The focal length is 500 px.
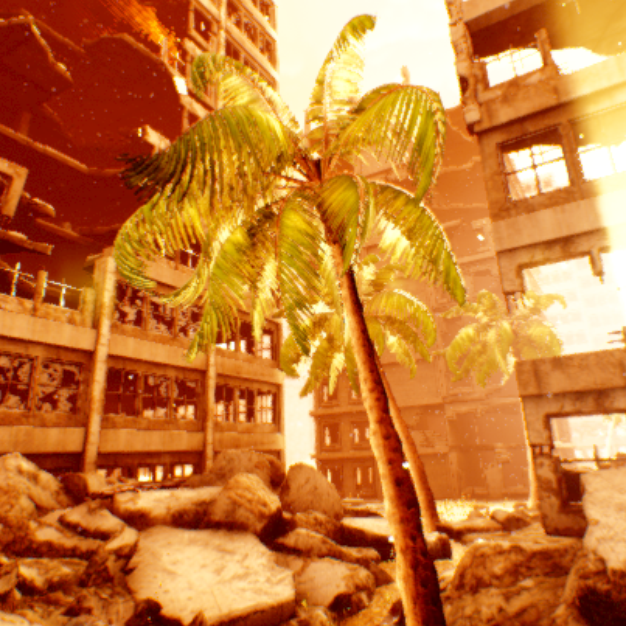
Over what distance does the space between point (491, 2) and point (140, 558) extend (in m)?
14.7

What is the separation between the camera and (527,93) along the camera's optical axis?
10.7m

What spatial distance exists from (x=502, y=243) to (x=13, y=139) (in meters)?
19.8

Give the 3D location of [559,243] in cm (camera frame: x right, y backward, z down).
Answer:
(500, -982, -144)

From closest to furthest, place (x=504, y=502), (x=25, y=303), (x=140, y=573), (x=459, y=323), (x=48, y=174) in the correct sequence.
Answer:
(x=140, y=573), (x=25, y=303), (x=48, y=174), (x=504, y=502), (x=459, y=323)

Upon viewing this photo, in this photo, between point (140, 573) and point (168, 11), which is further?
point (168, 11)

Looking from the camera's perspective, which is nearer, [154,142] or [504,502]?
[154,142]

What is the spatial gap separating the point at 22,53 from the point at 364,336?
68.5ft

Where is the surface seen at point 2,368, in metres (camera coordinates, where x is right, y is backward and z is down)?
(-11.75, -19.42, 2.04)

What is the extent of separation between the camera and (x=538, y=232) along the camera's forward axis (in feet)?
32.7

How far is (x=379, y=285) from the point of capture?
2242 centimetres

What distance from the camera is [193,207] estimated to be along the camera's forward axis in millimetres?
7397

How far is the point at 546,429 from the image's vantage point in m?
9.28

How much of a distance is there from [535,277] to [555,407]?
42777mm

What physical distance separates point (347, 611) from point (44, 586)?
16.9 feet

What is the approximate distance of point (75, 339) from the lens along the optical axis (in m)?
15.4

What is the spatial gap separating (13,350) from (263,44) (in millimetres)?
24765

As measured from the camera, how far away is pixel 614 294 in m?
73.3

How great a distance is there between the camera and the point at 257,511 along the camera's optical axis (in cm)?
1143

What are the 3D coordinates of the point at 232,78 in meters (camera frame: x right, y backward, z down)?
(-1.12, -6.80, -3.30)

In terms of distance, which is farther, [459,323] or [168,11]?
[459,323]

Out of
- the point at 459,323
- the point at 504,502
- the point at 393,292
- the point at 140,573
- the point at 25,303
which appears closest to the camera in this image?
the point at 140,573

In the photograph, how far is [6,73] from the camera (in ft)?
67.9
